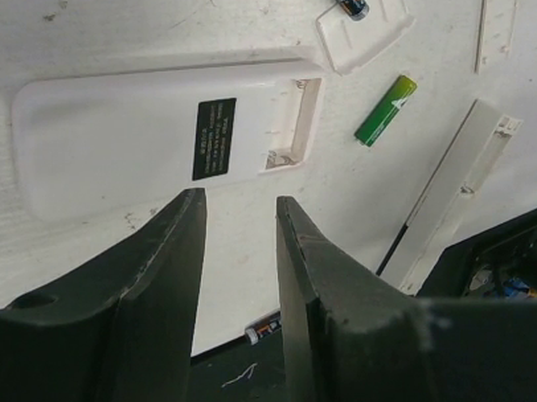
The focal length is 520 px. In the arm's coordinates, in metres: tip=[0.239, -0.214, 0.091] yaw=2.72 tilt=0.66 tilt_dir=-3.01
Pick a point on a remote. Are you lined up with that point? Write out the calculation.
Remote: at (115, 140)
Spot straight below the gripper: (154, 116)
Gap right in the picture ≈ -0.016 m
Gap up in the picture ≈ -0.006 m
Picture right, in the arm's axes = (cos(yaw), sin(yaw)) = (cos(2.72), sin(2.72)) = (-0.912, 0.409)
Picture up, in the arm's axes = (-sin(yaw), cos(yaw)) = (-0.409, -0.912)
Move = gap right × picture right + gap up × picture up = -0.016 × (-0.912, 0.409) + (-0.006) × (-0.409, -0.912) = (0.017, -0.001) m
Target = tip + move = (0.239, -0.214) + (0.017, -0.001) = (0.256, -0.215) m
Distance to move = √(0.017² + (-0.001)²) = 0.017 m
Lined up (within 0.02 m)? 0.017 < 0.02, so yes
